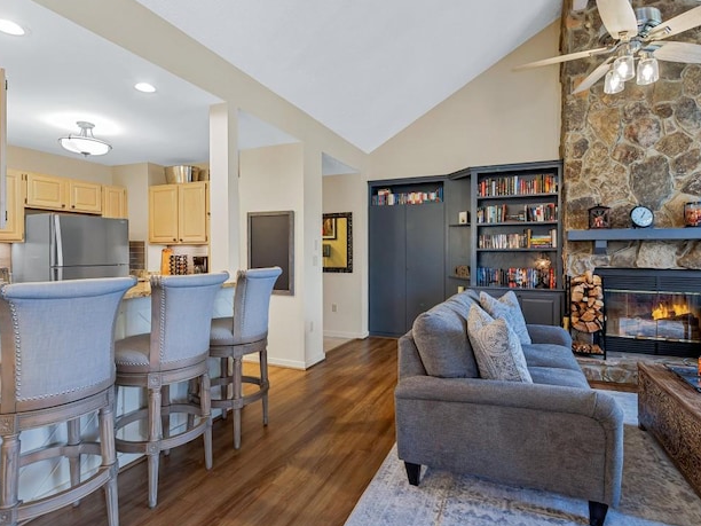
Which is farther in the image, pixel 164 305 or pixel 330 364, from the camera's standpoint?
pixel 330 364

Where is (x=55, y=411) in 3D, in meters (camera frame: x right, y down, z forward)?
(-1.14, 0.57, 1.52)

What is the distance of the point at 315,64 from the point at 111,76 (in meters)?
1.66

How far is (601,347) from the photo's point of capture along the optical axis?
13.8 feet

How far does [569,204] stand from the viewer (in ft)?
14.8

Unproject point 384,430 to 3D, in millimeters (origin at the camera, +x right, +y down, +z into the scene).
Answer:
(238, 1177, 2774)

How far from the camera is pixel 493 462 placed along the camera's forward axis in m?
1.86

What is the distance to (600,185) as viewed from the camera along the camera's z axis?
4.40m

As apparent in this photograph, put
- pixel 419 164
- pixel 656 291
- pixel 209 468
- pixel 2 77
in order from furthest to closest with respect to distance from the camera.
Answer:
pixel 419 164 → pixel 656 291 → pixel 209 468 → pixel 2 77

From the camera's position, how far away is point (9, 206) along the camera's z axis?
4.20 metres

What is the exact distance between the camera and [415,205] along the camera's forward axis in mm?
5667

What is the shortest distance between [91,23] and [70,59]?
1.39 feet

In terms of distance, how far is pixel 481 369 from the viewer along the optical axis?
6.66 ft

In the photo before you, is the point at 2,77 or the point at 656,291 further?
the point at 656,291

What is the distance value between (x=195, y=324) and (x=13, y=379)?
0.80 metres

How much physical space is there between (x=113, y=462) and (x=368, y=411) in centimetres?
182

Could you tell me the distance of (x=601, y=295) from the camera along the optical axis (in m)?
4.24

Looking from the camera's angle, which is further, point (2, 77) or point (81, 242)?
point (81, 242)

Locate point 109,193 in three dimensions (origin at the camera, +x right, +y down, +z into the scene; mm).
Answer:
(-3180, -921, 5231)

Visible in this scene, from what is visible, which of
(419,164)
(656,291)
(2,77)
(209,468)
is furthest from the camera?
(419,164)

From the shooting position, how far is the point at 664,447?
236 centimetres

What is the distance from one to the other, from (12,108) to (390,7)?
3.29 m

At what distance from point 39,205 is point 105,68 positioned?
2.78 metres
